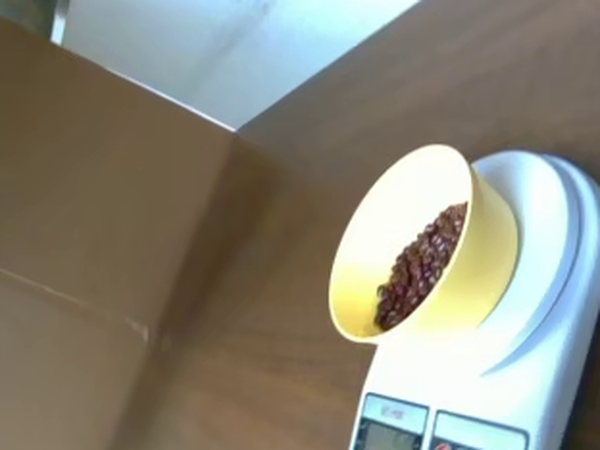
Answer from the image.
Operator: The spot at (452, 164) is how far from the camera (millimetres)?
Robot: Around 369 millimetres
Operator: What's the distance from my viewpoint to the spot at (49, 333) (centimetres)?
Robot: Around 100.5 centimetres
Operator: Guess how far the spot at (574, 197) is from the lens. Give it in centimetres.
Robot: Around 34.7 centimetres
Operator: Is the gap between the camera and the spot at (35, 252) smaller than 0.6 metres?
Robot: No
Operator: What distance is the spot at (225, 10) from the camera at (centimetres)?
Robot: Around 84.0 centimetres
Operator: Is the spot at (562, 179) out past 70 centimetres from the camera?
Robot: No
